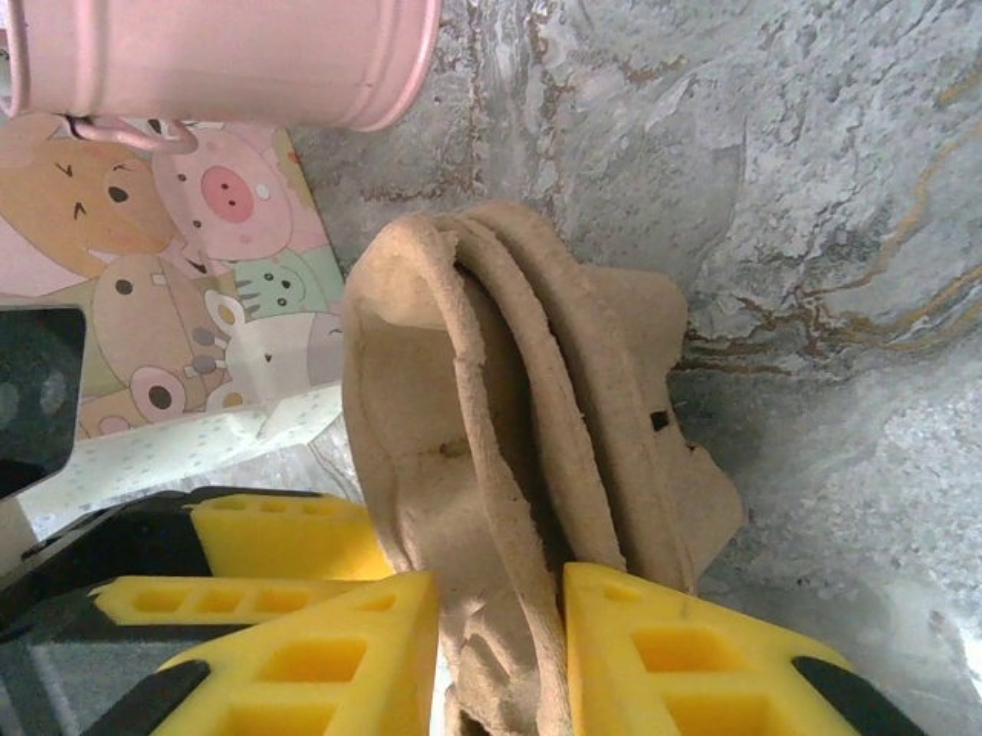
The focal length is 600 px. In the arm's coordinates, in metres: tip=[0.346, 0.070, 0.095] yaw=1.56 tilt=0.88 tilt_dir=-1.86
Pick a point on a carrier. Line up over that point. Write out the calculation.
Carrier: pixel (522, 430)
Spot straight below the gripper: (698, 489)
Gap right in the picture ≈ -0.002 m
Gap up in the picture ≈ 0.025 m
Picture right, in the arm's axes = (cos(yaw), sin(yaw)) = (cos(1.56), sin(1.56)) = (0.011, 1.000)
Picture up, in the arm's axes = (-sin(yaw), cos(yaw)) = (-1.000, 0.011)
Move = gap right × picture right + gap up × picture up = -0.002 × (0.011, 1.000) + 0.025 × (-1.000, 0.011) = (-0.025, -0.002) m
Goal = tip + move = (0.346, 0.070) + (-0.025, -0.002) = (0.321, 0.068) m
Distance to move = √((-0.025)² + (-0.002)²) = 0.025 m
Lined up already (within 0.02 m)? 0.025 ≥ 0.02, so no
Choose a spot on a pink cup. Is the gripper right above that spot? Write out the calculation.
Pink cup: pixel (215, 62)
Spot straight below the gripper: (698, 489)
Gap right in the picture ≈ -0.126 m
Gap up in the picture ≈ 0.104 m
Picture right, in the arm's axes = (cos(yaw), sin(yaw)) = (cos(1.56), sin(1.56)) = (0.011, 1.000)
Picture up, in the arm's axes = (-sin(yaw), cos(yaw)) = (-1.000, 0.011)
Move = gap right × picture right + gap up × picture up = -0.126 × (0.011, 1.000) + 0.104 × (-1.000, 0.011) = (-0.105, -0.125) m
Goal = tip + move = (0.346, 0.070) + (-0.105, -0.125) = (0.241, -0.055) m
Distance to move = √((-0.105)² + (-0.125)²) = 0.163 m
Lined up (within 0.02 m)? 0.163 ≥ 0.02, so no
